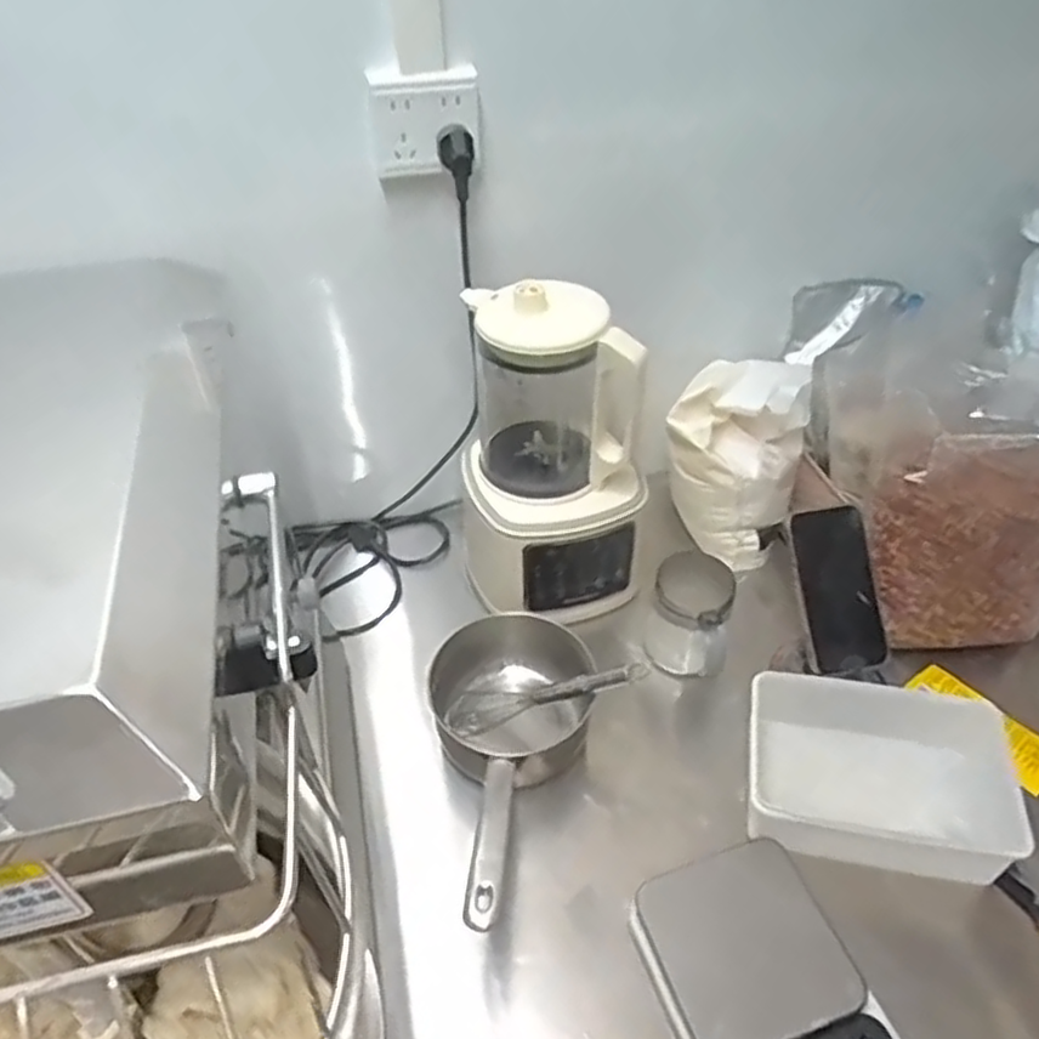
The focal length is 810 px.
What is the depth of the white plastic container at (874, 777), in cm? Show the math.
Edges: (748, 768), (1027, 811)
Real span ≈ 25.2 cm
Apparent span = sqrt((1027 - 748)^2 + (811 - 768)^2) = 282 px
Depth = focal length * real span / apparent span = 810 * 25.2 / 282 = 72.4 cm
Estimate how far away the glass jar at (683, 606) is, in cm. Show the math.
Edges: (699, 549), (675, 678)
Real span ≈ 13.7 cm
Apparent span = sqrt((699 - 675)^2 + (678 - 549)^2) = 131 px
Depth = focal length * real span / apparent span = 810 * 13.7 / 131 = 84.7 cm
